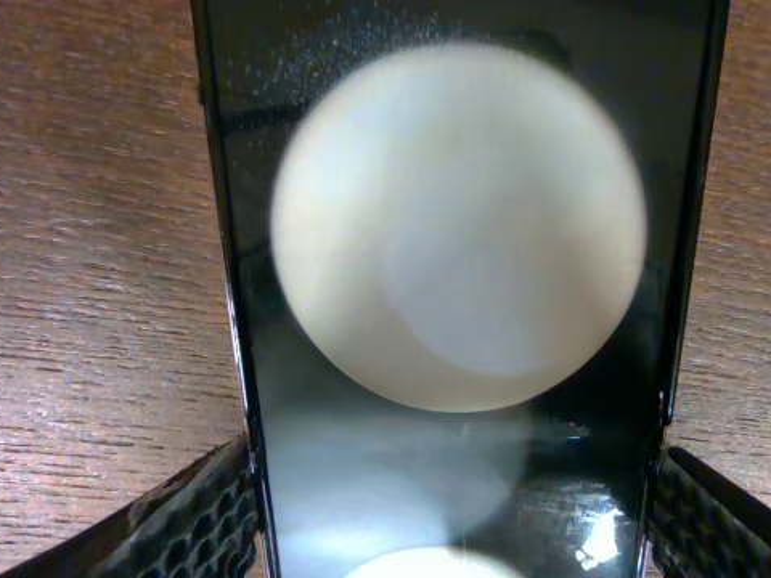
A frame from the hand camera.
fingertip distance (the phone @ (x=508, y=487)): 0.4 in.
